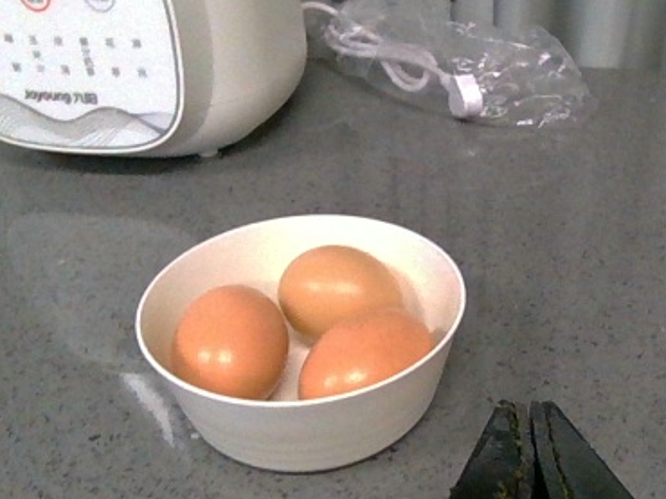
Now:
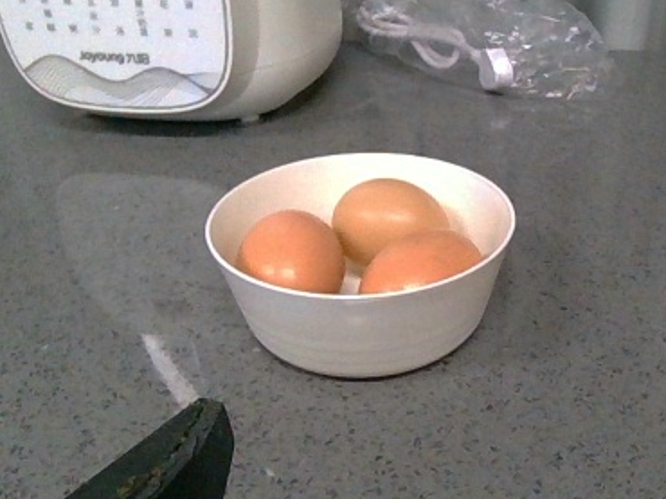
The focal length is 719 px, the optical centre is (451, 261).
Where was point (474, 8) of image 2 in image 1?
[443, 32]
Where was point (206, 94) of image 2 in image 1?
[158, 134]
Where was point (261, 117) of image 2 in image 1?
[220, 152]
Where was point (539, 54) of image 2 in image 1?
[509, 81]
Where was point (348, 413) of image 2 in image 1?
out of view
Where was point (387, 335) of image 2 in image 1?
[326, 436]
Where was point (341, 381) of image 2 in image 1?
[280, 474]
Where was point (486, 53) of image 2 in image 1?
[455, 79]
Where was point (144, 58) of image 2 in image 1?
[92, 98]
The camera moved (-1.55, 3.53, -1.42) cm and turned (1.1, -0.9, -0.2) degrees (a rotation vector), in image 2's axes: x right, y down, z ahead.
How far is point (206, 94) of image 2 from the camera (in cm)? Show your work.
Same point in image 1: (158, 134)
Lens distortion: small
With the camera's turn undone = (158, 134) rotated by (-1.1, 0.9, 0.2) degrees = (172, 148)
Shift in y = 148 - 94 = 54 px
Pixels from centre = 148 - 261 = -113 px
Depth = (focal length * move down - pixels from centre * move ahead) / shift = (719 * 3.53 - (-113) * (-1.42)) / 54 = (2538.07 - 160.46) / 54 = 2377.61 / 54 = 44.0 cm
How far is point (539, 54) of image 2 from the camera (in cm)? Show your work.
Same point in image 1: (509, 81)
Lens distortion: small
With the camera's turn undone = (509, 81) rotated by (-1.1, 0.9, 0.2) degrees = (521, 96)
Shift in y = 96 - 54 = 42 px
Pixels from centre = 96 - 261 = -165 px
Depth = (focal length * move down - pixels from centre * move ahead) / shift = (719 * 3.53 - (-165) * (-1.42)) / 42 = (2538.07 - 234.3) / 42 = 2303.77 / 42 = 54.9 cm
